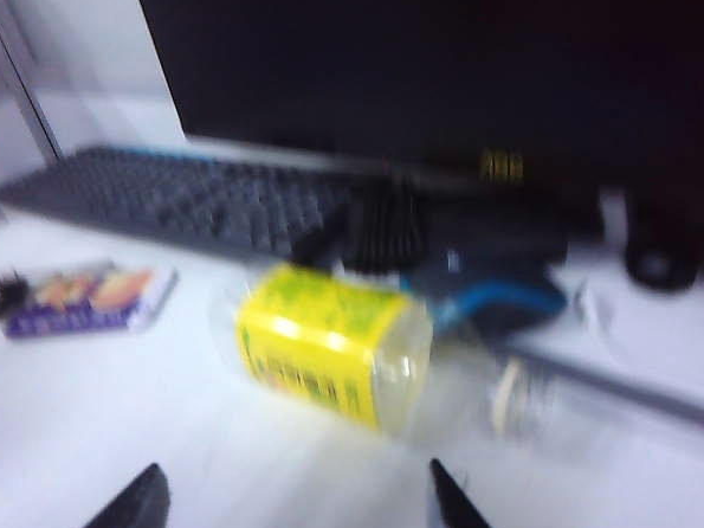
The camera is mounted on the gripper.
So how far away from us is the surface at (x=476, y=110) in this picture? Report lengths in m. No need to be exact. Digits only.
0.27
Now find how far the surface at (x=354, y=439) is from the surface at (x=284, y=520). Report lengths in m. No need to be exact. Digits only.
0.05
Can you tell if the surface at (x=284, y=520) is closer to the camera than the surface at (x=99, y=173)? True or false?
True.
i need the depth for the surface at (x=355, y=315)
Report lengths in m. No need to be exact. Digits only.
0.25
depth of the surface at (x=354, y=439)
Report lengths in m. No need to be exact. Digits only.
0.27
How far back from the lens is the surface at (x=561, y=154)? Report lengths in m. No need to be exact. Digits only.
0.26
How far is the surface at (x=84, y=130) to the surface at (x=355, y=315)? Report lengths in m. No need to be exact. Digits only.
0.62
